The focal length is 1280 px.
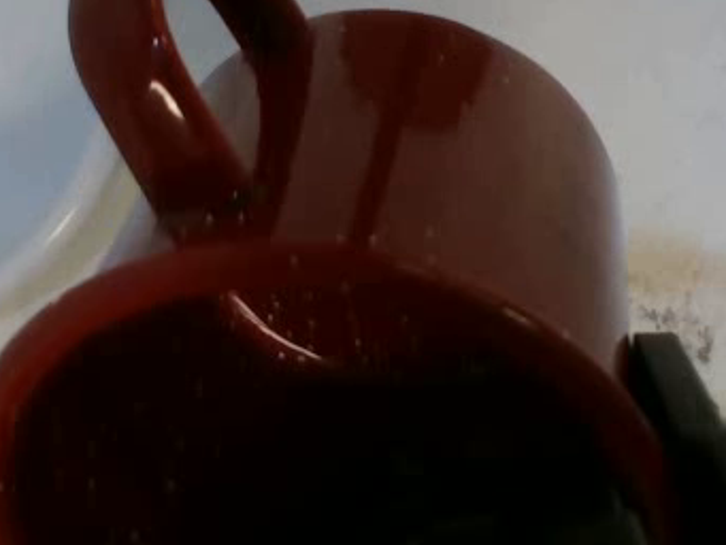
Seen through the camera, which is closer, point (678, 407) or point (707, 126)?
point (678, 407)

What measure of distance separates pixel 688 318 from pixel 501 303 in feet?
0.784

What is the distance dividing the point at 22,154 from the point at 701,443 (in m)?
0.291

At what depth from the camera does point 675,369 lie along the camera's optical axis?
158 millimetres

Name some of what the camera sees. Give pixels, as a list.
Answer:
- red mug (348,314)

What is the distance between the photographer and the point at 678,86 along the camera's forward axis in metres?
0.353

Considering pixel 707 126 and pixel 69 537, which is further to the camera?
pixel 707 126

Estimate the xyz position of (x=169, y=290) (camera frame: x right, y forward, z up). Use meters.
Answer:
(-0.019, 0.129, -0.002)

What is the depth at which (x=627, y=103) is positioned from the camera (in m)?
0.357

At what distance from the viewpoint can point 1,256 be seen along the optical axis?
1.111ft

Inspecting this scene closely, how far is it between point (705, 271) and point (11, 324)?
207 mm

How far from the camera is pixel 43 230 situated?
321 millimetres

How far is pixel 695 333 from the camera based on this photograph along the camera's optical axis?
0.357 meters

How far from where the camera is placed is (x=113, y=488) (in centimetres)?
18.2

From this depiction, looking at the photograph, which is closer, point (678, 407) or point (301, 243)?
point (301, 243)

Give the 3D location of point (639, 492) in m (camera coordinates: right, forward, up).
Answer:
(0.030, 0.141, -0.024)

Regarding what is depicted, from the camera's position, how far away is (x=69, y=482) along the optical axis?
0.174m
